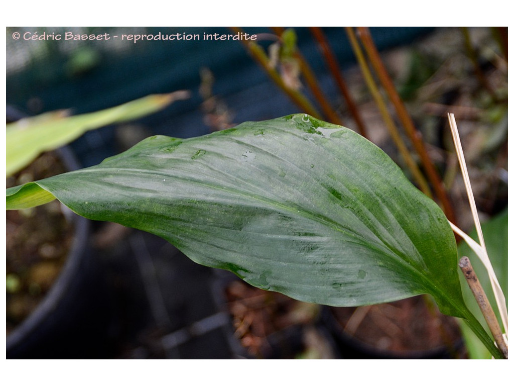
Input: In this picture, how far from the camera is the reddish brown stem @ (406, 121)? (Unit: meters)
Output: 0.472 meters.
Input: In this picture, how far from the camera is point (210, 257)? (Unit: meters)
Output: 0.340 meters.
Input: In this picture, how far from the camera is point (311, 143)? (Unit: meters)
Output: 0.354 meters.
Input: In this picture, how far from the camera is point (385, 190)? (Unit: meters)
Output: 0.352 meters.
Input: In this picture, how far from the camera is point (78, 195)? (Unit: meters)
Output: 0.335 meters.
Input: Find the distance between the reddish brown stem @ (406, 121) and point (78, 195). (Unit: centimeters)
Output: 26.2 centimeters.
